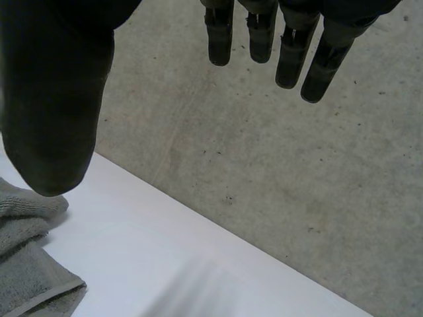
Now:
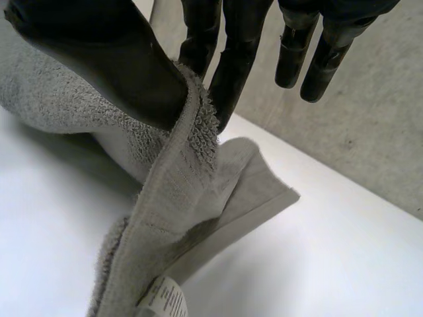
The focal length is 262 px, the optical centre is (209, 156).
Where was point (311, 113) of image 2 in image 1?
[196, 170]
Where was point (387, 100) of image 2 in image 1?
[257, 162]
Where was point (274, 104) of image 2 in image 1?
[161, 159]
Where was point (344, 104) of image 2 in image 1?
[223, 163]
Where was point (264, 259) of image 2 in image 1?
out of view
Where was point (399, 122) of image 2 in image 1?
[267, 181]
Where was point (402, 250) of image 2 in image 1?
[272, 307]
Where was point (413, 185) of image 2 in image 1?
[281, 236]
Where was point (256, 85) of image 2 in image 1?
[142, 140]
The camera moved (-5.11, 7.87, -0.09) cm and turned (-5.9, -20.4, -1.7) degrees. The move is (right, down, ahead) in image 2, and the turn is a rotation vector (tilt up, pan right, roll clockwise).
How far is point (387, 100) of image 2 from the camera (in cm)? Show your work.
Same point in image 1: (257, 162)
Lens distortion: small
Without the rotation = (257, 162) rotated by (5.9, 20.4, 1.7) degrees = (366, 137)
Parallax in y = 137 - 100 = 37 px
Pixels from centre = 137 - 156 = -19 px
Depth = (focal length * move down - pixels from centre * move ahead) / parallax = (262 * 7.87 - (-19) * (-0.09)) / 37 = (2061.94 - 1.71) / 37 = 2060.23 / 37 = 55.7 cm
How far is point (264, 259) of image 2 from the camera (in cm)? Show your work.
Same point in image 1: out of view, so can't triangulate
Depth by eye ≈ 30.8 cm
